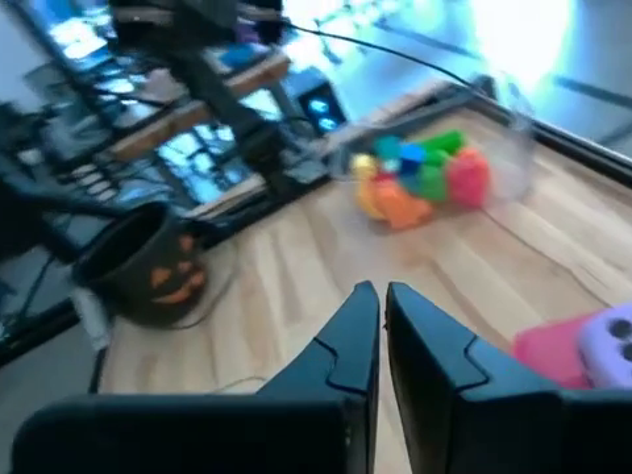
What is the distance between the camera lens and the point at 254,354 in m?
0.55

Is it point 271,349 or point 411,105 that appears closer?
point 271,349

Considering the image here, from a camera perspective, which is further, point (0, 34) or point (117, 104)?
point (0, 34)

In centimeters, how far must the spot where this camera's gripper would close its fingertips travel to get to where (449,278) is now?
40.6

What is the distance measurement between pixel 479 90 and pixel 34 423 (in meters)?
0.82

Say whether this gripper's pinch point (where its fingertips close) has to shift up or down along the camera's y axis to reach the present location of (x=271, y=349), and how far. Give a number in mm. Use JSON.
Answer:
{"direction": "down", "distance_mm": 121}

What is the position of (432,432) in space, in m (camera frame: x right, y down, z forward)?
(0.019, 0.033, 0.070)

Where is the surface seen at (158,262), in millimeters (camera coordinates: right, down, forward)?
(-213, 35, 602)

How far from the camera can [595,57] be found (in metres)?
2.31

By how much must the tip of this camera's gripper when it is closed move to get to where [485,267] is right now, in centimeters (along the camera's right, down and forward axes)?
(17.5, 1.8, 36.8)

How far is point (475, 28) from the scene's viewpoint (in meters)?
3.32

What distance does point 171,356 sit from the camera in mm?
618

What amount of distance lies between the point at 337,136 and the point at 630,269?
1.965 feet

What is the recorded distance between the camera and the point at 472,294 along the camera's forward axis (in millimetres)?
459

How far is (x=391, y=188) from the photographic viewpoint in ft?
1.82

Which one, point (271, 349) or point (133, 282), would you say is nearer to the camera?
point (271, 349)

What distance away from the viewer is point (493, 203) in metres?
0.55

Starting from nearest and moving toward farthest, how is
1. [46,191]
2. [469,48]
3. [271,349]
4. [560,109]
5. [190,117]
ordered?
[271,349]
[46,191]
[190,117]
[560,109]
[469,48]

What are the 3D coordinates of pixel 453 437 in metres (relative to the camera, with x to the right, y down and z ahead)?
(0.020, 0.029, 0.060)

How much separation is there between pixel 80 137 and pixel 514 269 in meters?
1.93

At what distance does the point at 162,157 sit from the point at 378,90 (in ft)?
6.49

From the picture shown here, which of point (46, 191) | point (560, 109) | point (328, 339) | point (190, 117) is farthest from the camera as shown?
point (560, 109)

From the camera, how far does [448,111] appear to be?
0.76 meters

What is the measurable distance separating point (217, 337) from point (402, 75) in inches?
121.97

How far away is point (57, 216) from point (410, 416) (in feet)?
2.51

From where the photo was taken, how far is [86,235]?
74.1 centimetres

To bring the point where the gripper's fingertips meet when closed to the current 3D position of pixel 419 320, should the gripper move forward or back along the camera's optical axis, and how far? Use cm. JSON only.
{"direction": "back", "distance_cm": 2.7}
